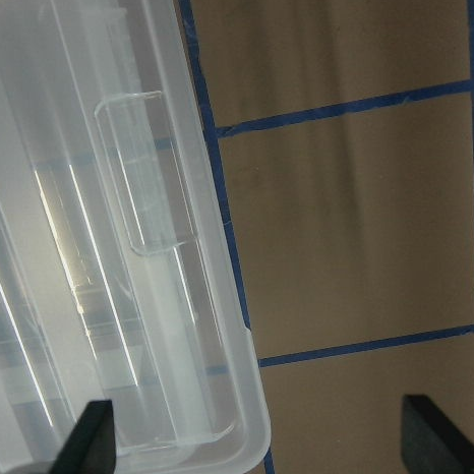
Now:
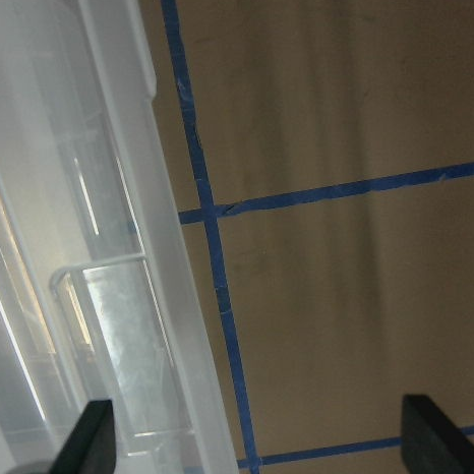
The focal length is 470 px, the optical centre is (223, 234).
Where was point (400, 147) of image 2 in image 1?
[369, 75]
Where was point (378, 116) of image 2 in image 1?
[350, 48]
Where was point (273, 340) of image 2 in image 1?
[267, 248]
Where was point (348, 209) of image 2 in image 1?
[327, 129]
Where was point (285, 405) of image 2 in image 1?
[279, 309]
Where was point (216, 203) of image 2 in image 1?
[216, 126]
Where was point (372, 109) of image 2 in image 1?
[344, 42]
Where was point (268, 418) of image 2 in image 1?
[264, 322]
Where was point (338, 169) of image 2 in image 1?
[317, 94]
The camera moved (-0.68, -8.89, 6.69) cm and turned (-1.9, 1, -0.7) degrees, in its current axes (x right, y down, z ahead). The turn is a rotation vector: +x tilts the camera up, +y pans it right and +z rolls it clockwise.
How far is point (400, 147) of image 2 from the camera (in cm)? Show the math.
In image 1: (369, 75)
Lens distortion: small
Without the rotation = (369, 75) rotated by (1.9, -1, 0.7) degrees = (364, 60)
Shift in y = 60 - 147 = -87 px
Pixels from centre = 60 - 234 = -174 px
Depth = (focal length * move down - pixels from centre * move ahead) / shift = (470 * (-8.89) - (-174) * 6.69) / (-87) = (-4178.3 - (-1164.06)) / (-87) = -3014.24 / (-87) = 34.6 cm
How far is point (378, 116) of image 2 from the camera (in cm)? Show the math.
In image 1: (350, 48)
Lens distortion: small
Without the rotation = (350, 48) rotated by (1.9, -1, 0.7) degrees = (345, 32)
Shift in y = 32 - 116 = -84 px
Pixels from centre = 32 - 234 = -202 px
Depth = (focal length * move down - pixels from centre * move ahead) / shift = (470 * (-8.89) - (-202) * 6.69) / (-84) = (-4178.3 - (-1351.38)) / (-84) = -2826.92 / (-84) = 33.7 cm
